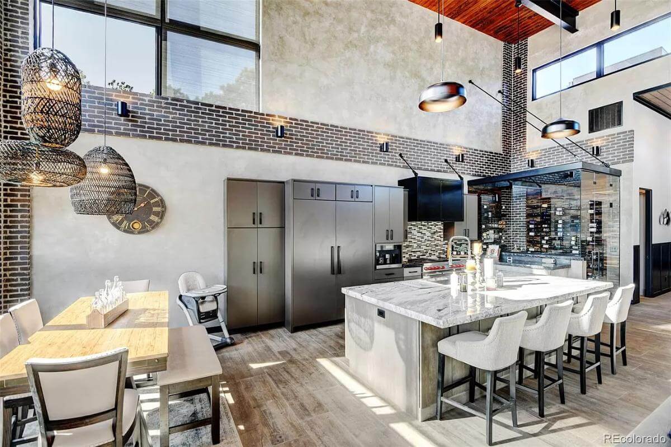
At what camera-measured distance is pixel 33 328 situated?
286 centimetres

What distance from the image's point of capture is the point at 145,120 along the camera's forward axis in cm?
447

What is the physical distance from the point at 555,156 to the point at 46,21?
952 cm

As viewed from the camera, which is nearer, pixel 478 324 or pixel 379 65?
pixel 478 324

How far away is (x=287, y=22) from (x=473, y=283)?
504 cm

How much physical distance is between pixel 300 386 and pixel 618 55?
28.2 ft

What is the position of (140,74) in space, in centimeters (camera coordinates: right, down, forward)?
(-274, -208, 455)

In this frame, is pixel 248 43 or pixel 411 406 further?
pixel 248 43

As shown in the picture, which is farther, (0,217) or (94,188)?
(0,217)

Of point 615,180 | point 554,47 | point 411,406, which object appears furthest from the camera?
point 554,47

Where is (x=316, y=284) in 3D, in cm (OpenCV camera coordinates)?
(-30, 96, 512)

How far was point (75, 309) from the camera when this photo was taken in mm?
3094

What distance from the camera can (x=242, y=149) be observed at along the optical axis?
16.9 feet

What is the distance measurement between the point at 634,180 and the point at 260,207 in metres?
7.17

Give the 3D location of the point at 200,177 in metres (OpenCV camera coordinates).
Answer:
(-2.00, -0.69, 4.82)

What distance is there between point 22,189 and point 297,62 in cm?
423

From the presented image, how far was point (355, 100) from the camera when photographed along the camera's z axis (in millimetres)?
6203

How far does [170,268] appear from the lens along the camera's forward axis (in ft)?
15.2

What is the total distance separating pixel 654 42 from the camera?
6.11 meters

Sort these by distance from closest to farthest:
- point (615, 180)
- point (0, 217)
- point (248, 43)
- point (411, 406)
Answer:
point (411, 406) < point (0, 217) < point (248, 43) < point (615, 180)

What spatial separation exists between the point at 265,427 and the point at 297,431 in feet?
0.87

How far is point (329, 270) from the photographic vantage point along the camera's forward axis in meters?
5.25

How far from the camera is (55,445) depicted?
1.73 metres
